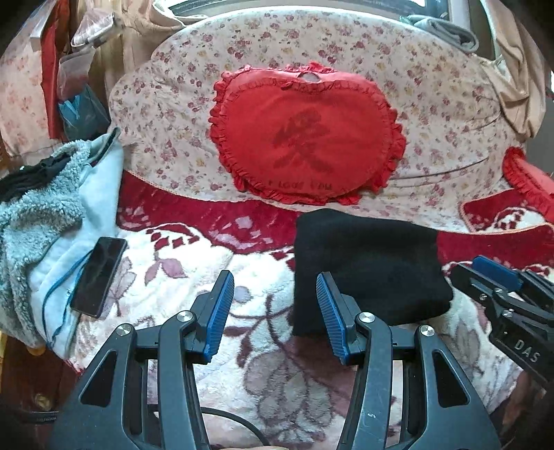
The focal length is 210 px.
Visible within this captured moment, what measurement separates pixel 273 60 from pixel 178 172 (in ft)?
1.316

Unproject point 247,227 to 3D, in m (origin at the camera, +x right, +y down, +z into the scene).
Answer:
(-0.042, 0.002, 0.339)

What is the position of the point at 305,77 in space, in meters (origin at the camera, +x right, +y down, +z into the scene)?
(0.063, -0.297, 0.345)

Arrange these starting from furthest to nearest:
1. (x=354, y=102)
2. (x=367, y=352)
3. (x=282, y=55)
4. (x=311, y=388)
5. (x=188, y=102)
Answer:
(x=188, y=102) > (x=282, y=55) > (x=354, y=102) > (x=311, y=388) > (x=367, y=352)

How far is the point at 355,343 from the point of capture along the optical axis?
0.217 feet

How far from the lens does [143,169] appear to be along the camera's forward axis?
0.489 meters

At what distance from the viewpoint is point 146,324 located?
0.220 metres

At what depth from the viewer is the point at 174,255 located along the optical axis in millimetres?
309

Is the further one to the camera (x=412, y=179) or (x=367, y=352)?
(x=412, y=179)

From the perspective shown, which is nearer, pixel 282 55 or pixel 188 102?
pixel 282 55

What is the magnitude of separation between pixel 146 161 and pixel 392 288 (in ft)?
2.070

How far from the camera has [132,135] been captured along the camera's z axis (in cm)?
56.9

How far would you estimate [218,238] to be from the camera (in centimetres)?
31.6

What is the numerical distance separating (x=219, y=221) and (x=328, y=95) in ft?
1.025

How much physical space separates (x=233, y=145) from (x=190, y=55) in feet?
1.272

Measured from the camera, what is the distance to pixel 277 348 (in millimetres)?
208

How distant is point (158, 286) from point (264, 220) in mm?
204

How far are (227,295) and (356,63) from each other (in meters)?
0.609

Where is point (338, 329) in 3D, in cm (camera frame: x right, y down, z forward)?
(2.5, 4.0, 7.4)

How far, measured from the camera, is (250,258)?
0.297 meters

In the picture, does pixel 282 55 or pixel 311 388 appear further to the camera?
pixel 282 55

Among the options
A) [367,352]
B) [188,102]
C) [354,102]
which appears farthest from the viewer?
[188,102]

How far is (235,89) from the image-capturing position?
0.374m
